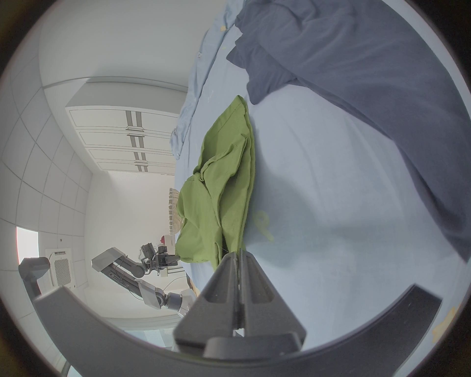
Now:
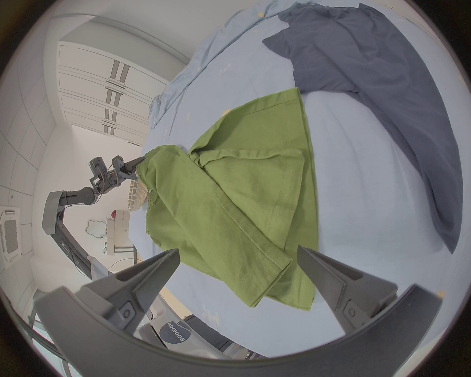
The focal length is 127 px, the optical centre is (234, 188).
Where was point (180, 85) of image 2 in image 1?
[187, 117]
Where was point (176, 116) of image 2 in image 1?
[190, 147]
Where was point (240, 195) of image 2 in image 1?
moved
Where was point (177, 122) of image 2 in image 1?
[191, 152]
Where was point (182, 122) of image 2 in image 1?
[194, 152]
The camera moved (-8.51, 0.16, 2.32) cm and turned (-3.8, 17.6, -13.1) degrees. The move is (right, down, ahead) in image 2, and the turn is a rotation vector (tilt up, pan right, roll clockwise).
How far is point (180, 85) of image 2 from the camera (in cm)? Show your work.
Same point in image 1: (187, 117)
Lens distortion: too large to triangulate
Estimated depth: about 57.3 cm
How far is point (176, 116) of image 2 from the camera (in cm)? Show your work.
Same point in image 1: (190, 147)
Lens distortion: too large to triangulate
Estimated depth: about 49.9 cm
